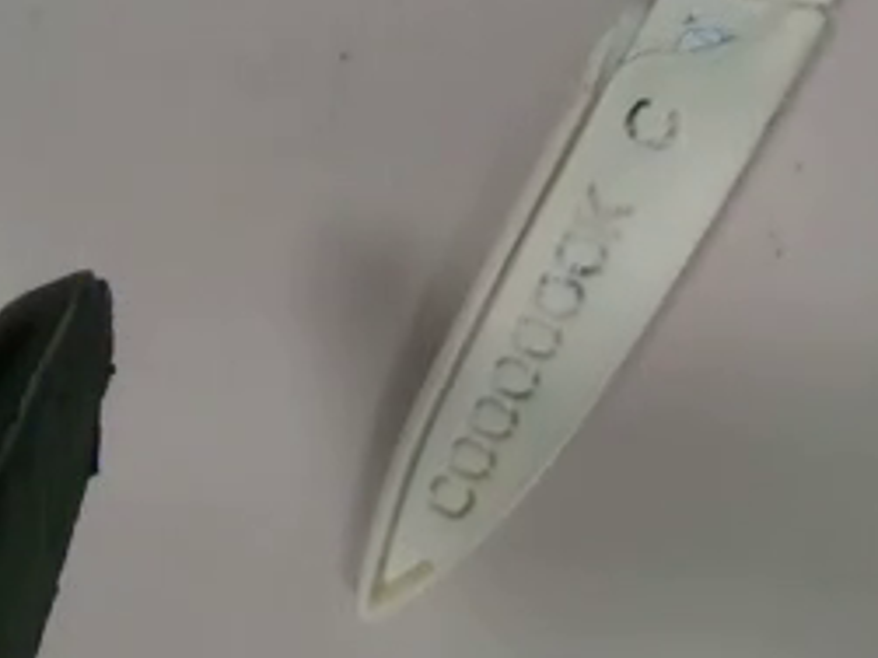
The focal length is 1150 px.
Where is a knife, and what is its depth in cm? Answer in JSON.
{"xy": [697, 61], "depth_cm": 17.1}
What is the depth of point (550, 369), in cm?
18.1
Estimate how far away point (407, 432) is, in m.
0.183
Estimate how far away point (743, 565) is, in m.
0.190
